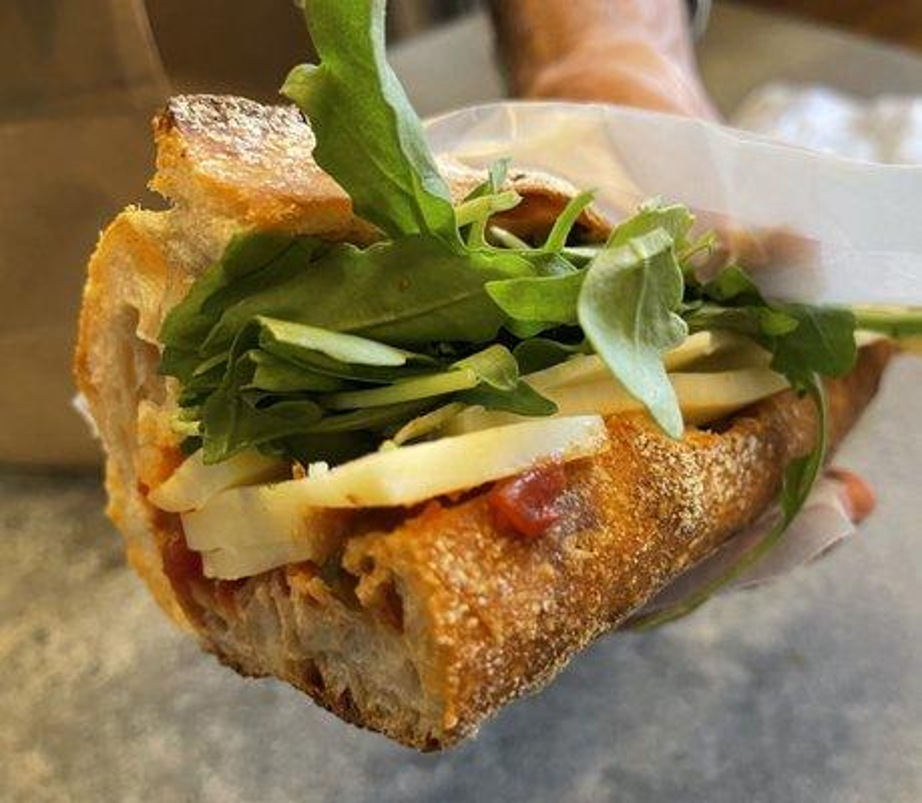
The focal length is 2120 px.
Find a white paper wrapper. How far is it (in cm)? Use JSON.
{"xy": [750, 195], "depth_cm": 39.2}
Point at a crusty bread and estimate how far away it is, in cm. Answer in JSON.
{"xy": [420, 567], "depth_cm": 31.1}
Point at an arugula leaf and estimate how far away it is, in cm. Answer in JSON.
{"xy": [382, 296], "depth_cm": 32.4}
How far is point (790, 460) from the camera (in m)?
0.391
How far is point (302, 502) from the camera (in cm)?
32.3
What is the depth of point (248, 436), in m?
0.327
